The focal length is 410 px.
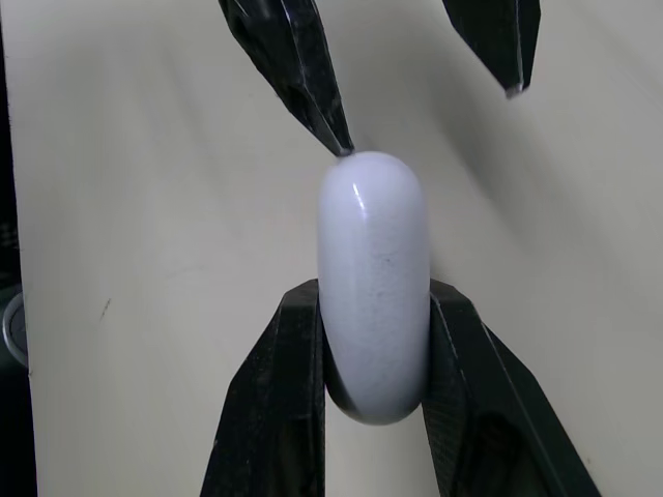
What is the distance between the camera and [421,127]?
201mm

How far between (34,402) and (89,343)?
32 millimetres

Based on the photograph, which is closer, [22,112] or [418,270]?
[418,270]

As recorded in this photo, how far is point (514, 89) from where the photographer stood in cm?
10.1

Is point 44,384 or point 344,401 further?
point 44,384

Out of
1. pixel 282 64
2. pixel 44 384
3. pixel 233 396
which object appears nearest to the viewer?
pixel 233 396

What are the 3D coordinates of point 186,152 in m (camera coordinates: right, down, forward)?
(-0.075, -0.050, 0.206)

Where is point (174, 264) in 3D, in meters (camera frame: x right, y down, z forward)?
(-0.074, 0.006, 0.187)

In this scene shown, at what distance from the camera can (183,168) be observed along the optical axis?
0.203m

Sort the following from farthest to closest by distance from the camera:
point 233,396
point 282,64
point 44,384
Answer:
point 44,384 → point 282,64 → point 233,396

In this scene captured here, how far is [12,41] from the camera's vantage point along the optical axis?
0.237m

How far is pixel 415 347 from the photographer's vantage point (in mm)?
69

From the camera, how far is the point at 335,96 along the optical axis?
0.290 ft

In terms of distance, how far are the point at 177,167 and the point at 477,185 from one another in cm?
14.8

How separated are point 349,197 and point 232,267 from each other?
126 millimetres

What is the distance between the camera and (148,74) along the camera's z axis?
0.731 ft

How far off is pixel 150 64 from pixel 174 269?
0.123 m

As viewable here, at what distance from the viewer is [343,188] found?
0.071 meters

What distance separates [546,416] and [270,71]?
0.086 metres

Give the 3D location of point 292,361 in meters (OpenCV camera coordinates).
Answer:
(-0.006, 0.017, 0.062)

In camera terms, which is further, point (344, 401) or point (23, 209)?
point (23, 209)

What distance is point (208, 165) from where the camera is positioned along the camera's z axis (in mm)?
203
